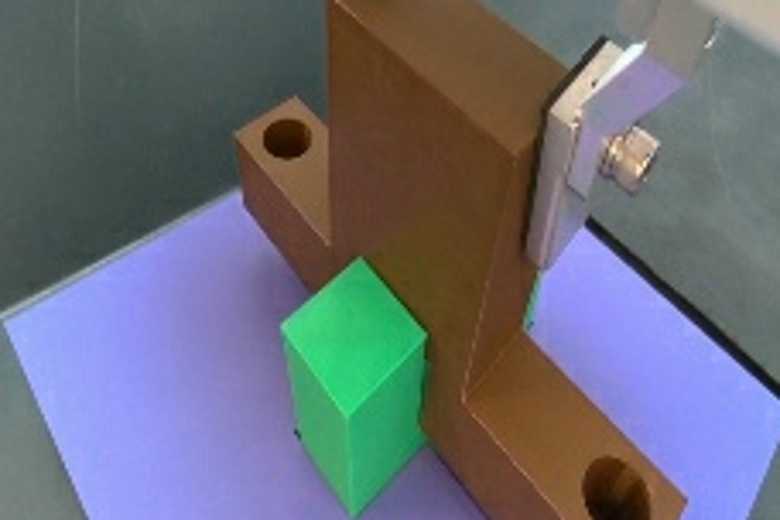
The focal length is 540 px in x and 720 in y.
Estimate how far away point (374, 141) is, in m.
0.138
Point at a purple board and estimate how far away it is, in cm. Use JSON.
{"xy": [155, 378], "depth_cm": 19.6}
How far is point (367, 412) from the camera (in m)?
0.148
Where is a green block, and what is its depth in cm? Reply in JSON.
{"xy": [357, 357], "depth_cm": 15.0}
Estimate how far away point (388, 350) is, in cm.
15.3
